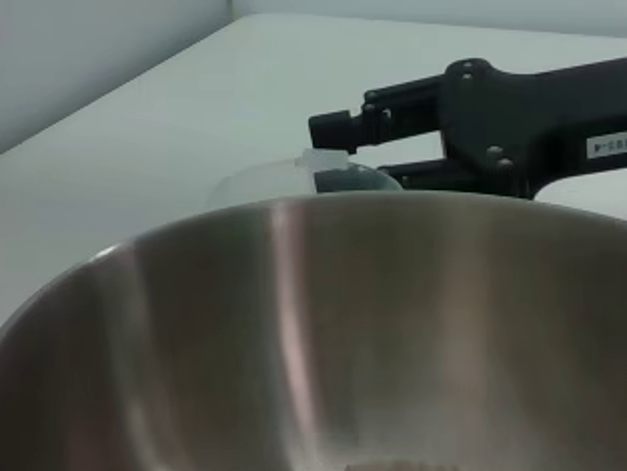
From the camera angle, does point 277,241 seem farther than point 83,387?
Yes

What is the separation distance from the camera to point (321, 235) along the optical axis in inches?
16.11

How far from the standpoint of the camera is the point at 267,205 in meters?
0.40

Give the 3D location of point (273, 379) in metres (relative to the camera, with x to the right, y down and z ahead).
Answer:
(-0.013, 0.047, 0.405)

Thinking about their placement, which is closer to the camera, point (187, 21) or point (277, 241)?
point (277, 241)

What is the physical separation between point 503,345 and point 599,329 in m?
0.03

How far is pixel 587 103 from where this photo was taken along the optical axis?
0.47m

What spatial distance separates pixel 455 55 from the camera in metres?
0.84

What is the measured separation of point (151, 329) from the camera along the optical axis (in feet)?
1.23

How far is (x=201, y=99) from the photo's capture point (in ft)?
2.55

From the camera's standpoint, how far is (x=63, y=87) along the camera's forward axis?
767 mm

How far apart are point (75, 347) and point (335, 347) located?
0.326ft

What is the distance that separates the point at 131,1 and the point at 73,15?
0.07m

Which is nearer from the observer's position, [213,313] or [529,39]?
[213,313]

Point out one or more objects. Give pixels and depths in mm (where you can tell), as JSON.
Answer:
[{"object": "bowl", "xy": [391, 327], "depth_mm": 415}, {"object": "cup", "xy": [281, 181]}]

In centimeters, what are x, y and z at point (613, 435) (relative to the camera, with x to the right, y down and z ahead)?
(9.1, 6.0, 38.8)

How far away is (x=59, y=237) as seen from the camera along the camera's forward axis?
1.949ft

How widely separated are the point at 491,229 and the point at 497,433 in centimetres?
6.6
